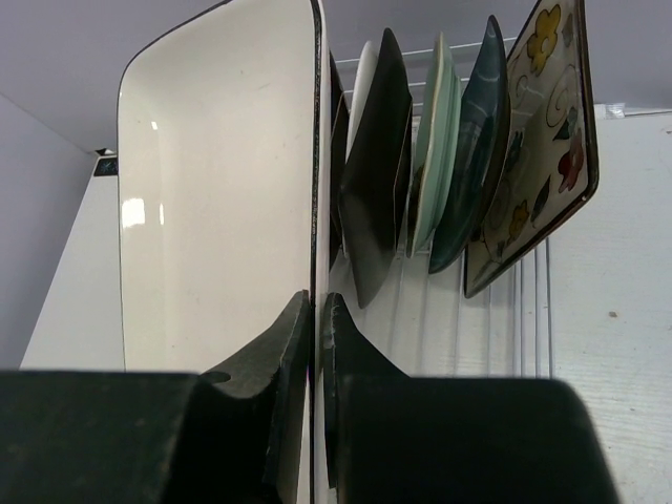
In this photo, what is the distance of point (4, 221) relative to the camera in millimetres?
575

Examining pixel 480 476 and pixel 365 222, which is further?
pixel 365 222

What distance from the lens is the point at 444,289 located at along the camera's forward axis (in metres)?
0.427

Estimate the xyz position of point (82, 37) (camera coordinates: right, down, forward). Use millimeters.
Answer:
(-291, -253, 466)

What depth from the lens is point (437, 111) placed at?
11.30 inches

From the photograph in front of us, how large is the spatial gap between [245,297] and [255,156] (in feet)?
0.225

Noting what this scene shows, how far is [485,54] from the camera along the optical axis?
31.6 centimetres

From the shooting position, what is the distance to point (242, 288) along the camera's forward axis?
198 millimetres

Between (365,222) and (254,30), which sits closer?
(254,30)

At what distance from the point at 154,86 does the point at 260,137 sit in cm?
7.2

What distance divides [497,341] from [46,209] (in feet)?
2.194

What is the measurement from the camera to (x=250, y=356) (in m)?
0.088

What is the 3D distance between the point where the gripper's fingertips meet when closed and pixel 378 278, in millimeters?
239

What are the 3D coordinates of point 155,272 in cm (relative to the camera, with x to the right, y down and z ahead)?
(-10.0, 0.8, 22.8)

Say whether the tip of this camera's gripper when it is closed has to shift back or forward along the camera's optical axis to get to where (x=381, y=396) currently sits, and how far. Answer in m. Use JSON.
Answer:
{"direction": "back", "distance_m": 0.116}

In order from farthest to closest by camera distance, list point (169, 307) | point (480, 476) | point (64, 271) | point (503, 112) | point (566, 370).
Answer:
point (64, 271) > point (566, 370) > point (503, 112) > point (169, 307) > point (480, 476)

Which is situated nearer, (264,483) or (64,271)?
(264,483)

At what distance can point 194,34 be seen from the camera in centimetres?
19.9

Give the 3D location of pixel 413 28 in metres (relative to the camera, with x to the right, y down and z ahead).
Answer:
(0.079, -0.236, 0.420)

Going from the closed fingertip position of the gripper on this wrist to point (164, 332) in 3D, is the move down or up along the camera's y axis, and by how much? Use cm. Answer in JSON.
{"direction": "down", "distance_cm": 2.4}

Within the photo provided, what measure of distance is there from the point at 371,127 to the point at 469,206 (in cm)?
9.1

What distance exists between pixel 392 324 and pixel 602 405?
7.79 inches

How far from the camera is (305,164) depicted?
0.187m

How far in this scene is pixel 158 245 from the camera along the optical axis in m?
0.228

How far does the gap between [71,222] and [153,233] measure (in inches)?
22.01

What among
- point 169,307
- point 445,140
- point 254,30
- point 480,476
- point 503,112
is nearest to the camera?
point 480,476

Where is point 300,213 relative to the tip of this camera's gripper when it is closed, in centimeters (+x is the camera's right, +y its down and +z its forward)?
(-1.0, -3.7, 3.6)
